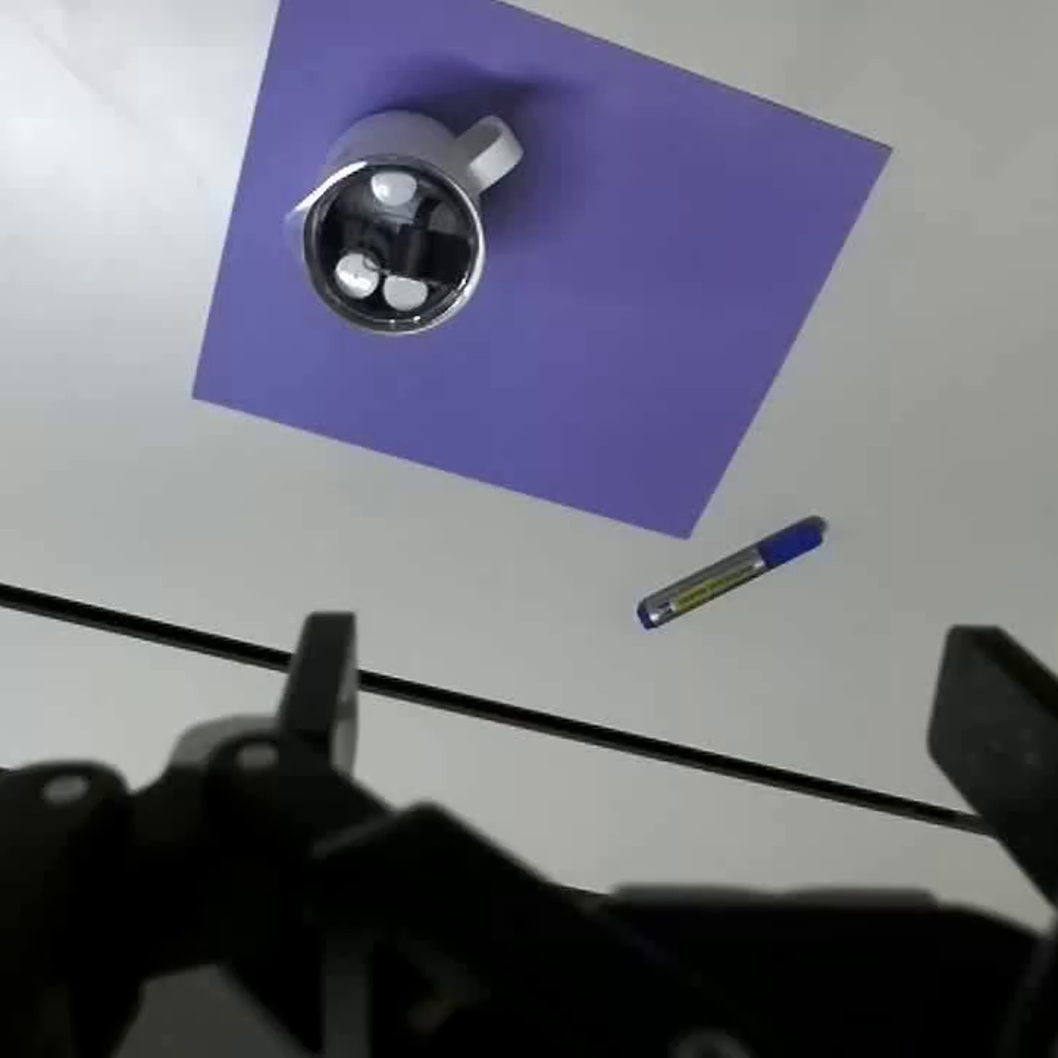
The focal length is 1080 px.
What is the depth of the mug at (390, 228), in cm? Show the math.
Physical size ≈ 11.2 cm
Edges: (358, 325), (428, 116)
Size in pixels = √((428 − 358)² + (325 − 116)²) = 220 px
Depth = focal length × physical size / size in pixels = 1080 × 11.2 / 220 = 55.0 cm
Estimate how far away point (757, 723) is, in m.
0.798
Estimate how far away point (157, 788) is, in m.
0.118
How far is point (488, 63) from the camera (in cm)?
54.6
